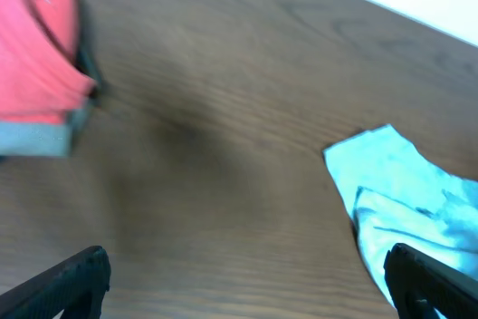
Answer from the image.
Operator: The cloth near (462, 219) should sit in the middle of the final image. Trimming is not allowed, only adding canvas: which side, right or left?
Robot: right
Operator: If a crop mistakenly cut the part of the red-orange garment near (22, 84) out of the photo, which half was kept, left or right?
Robot: right
